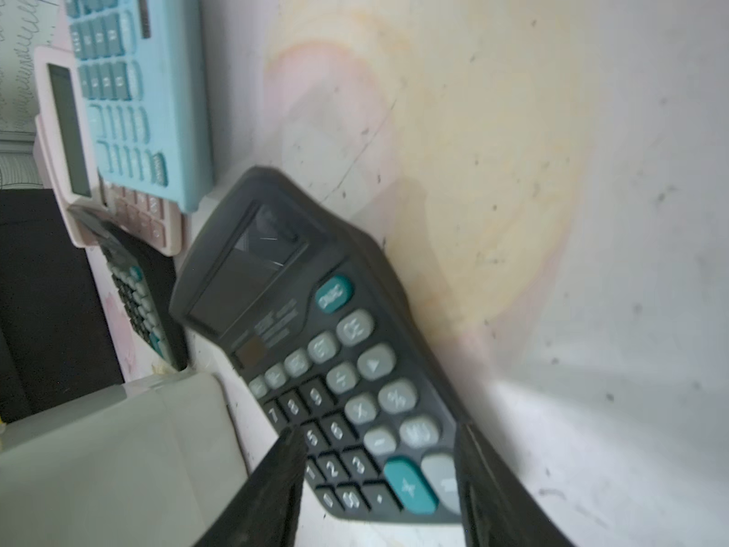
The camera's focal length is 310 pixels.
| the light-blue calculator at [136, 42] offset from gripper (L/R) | left by 13.1 centimeters |
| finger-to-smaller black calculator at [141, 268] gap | 24.8 centimeters |
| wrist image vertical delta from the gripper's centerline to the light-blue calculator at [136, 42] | up by 11.5 centimeters |
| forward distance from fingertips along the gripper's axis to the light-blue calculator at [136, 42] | 13.4 centimeters |
